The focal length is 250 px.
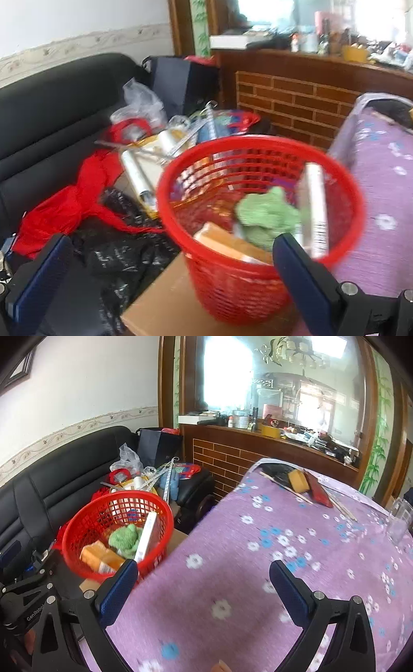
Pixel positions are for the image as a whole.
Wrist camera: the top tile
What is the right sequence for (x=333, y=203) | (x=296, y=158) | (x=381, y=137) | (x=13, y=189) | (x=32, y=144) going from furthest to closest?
(x=32, y=144)
(x=13, y=189)
(x=381, y=137)
(x=296, y=158)
(x=333, y=203)

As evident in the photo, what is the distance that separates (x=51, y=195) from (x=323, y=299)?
0.92m

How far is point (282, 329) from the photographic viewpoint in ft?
0.84

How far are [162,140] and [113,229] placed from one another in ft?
1.15

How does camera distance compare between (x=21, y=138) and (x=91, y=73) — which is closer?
(x=21, y=138)

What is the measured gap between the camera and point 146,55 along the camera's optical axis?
1377 millimetres

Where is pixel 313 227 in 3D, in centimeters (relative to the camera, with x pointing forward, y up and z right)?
(22.1, -5.7, 10.5)

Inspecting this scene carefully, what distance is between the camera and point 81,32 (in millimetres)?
1002

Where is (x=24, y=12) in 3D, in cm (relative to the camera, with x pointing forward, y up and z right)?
(73.0, 70.3, -78.5)

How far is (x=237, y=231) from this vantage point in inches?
10.34

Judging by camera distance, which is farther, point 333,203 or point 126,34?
point 126,34

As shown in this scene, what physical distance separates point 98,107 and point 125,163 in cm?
33.8

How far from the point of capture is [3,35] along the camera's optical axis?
27.15 inches

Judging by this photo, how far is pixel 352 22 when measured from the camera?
2.591 feet

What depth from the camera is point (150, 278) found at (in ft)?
1.75

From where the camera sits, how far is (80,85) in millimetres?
877

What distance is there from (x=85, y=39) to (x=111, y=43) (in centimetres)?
16.2
